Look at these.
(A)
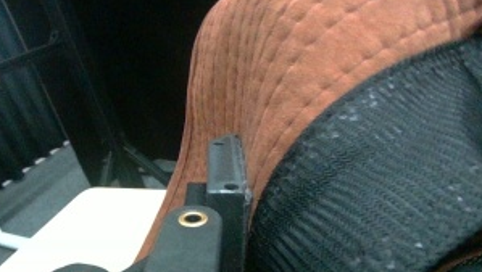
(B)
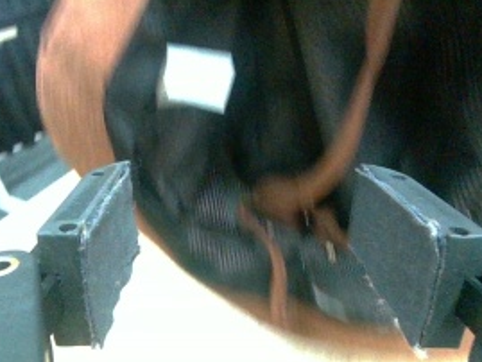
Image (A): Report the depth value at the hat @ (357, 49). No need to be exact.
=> Approximately 0.10m
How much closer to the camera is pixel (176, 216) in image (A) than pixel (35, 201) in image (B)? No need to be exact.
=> 0.47m
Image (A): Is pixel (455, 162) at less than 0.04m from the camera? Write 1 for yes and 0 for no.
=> 0
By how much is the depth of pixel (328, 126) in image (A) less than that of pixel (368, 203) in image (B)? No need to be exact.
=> 0.03m
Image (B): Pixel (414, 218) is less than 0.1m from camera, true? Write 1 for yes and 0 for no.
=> 1
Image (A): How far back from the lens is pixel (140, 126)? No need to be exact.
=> Approximately 1.55m
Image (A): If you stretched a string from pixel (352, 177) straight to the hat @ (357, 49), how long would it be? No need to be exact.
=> Approximately 0.05m
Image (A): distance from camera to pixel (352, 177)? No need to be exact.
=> Approximately 0.07m
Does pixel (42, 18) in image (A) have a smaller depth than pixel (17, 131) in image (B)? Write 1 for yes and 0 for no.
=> 1
